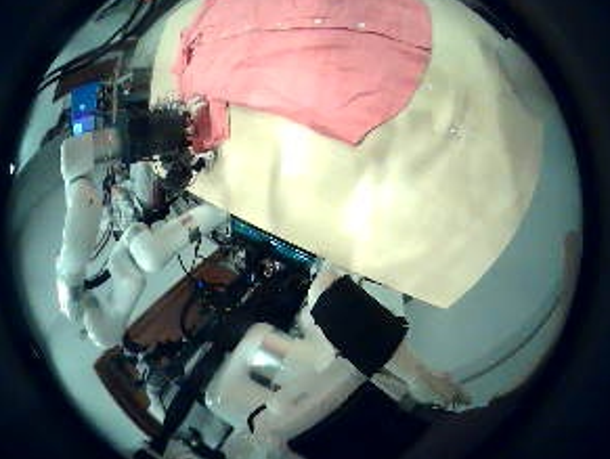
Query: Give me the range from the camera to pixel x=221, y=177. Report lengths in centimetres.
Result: 38.4 centimetres
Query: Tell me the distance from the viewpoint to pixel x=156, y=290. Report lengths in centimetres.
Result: 109.4 centimetres
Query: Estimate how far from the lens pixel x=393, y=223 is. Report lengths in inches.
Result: 11.2 inches
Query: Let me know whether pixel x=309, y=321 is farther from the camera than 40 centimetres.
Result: Nope
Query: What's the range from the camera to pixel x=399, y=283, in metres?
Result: 0.348 metres
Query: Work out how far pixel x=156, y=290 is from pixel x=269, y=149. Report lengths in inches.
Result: 69.7 inches
